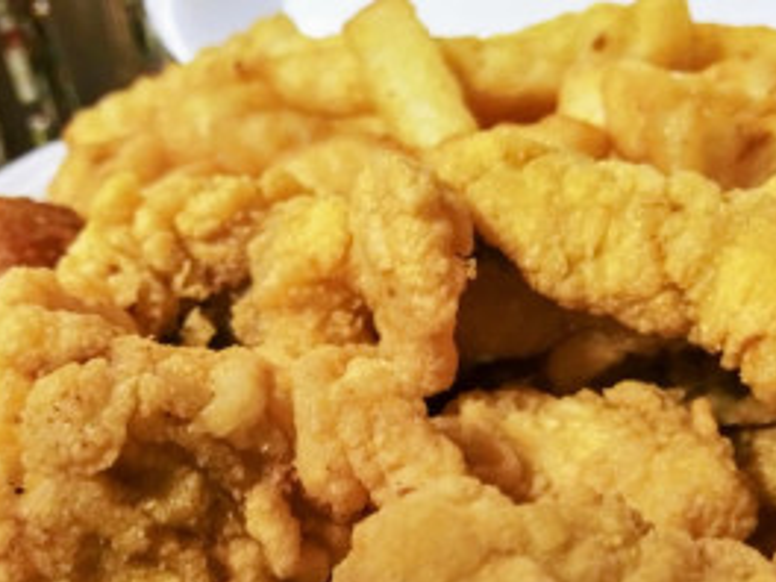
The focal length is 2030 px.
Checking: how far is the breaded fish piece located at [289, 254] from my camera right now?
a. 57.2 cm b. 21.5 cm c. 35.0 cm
c
